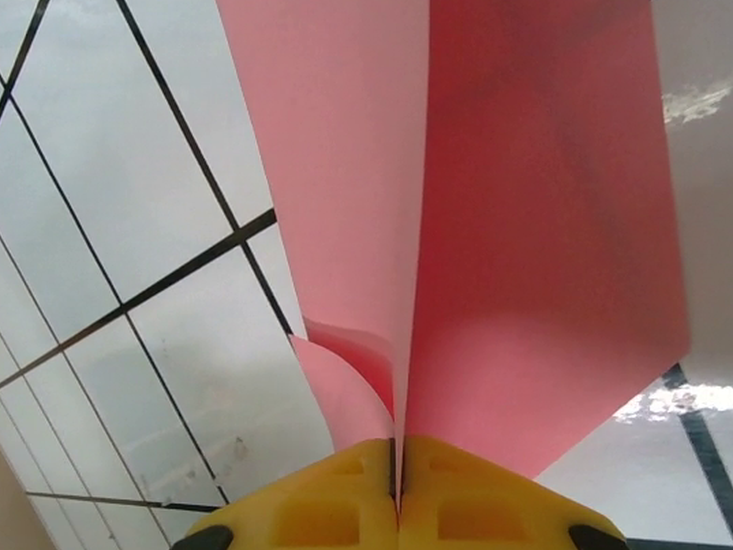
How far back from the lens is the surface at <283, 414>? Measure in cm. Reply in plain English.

From where the picture was taken, the surface at <283, 414> is about 18.3 cm away.

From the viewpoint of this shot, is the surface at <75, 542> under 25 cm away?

no

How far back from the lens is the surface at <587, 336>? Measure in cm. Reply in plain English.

The surface at <587, 336> lies at roughly 10.1 cm from the camera.

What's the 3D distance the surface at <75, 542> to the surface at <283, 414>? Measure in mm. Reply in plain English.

The surface at <283, 414> lies at a distance from the surface at <75, 542> of about 408 mm.

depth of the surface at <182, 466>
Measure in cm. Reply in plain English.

The depth of the surface at <182, 466> is 25.5 cm.

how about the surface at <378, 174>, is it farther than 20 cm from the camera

no

